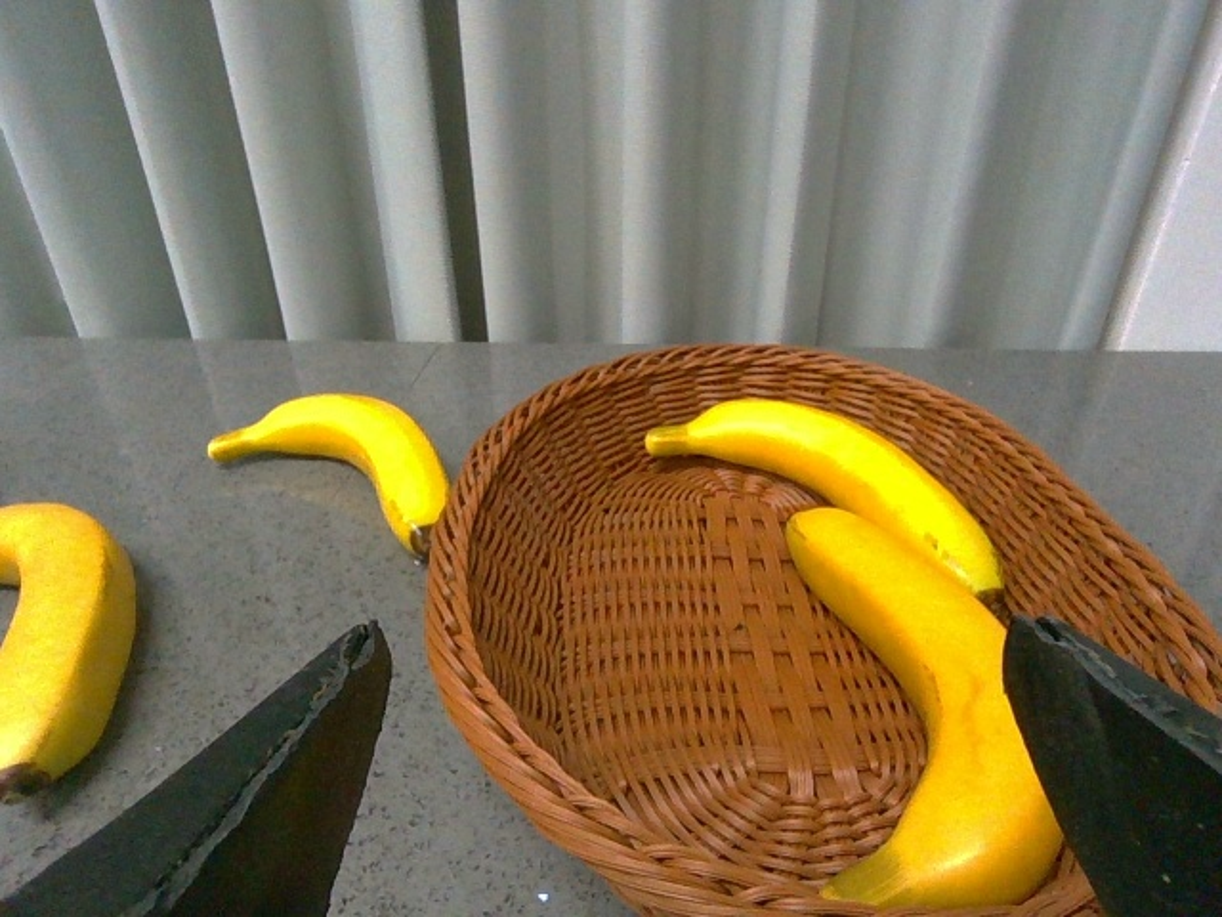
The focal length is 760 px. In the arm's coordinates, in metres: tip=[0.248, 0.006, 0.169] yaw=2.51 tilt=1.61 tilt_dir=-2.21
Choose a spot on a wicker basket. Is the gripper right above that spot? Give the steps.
Wicker basket: pixel (642, 669)
Going straight down, the gripper lands: below the picture
Gap right in the picture ≈ 0.000 m
Gap up in the picture ≈ 0.150 m
Picture right, in the arm's axes = (cos(yaw), sin(yaw)) = (cos(2.51), sin(2.51)) = (-0.807, 0.590)
Picture up, in the arm's axes = (-sin(yaw), cos(yaw)) = (-0.590, -0.807)
Move = gap right · picture right + gap up · picture up = 0.000 · (-0.807, 0.590) + 0.150 · (-0.590, -0.807) = (-0.088, -0.121) m
Goal = tip + move = (0.248, 0.006) + (-0.088, -0.121) = (0.160, -0.115) m
Distance to move = √((-0.088)² + (-0.121)²) = 0.150 m
Lined up (within 0.02 m)? 0.150 ≥ 0.02, so no
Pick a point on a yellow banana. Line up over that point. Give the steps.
Yellow banana: pixel (829, 453)
Going straight down, the gripper lands: below the picture
Gap right in the picture ≈ 0.099 m
Gap up in the picture ≈ 0.262 m
Picture right, in the arm's axes = (cos(yaw), sin(yaw)) = (cos(2.51), sin(2.51)) = (-0.807, 0.590)
Picture up, in the arm's axes = (-sin(yaw), cos(yaw)) = (-0.590, -0.807)
Move = gap right · picture right + gap up · picture up = 0.099 · (-0.807, 0.590) + 0.262 · (-0.590, -0.807) = (-0.234, -0.153) m
Goal = tip + move = (0.248, 0.006) + (-0.234, -0.153) = (0.014, -0.147) m
Distance to move = √((-0.234)² + (-0.153)²) = 0.280 m
Lined up already (within 0.02 m)? 0.280 ≥ 0.02, so no
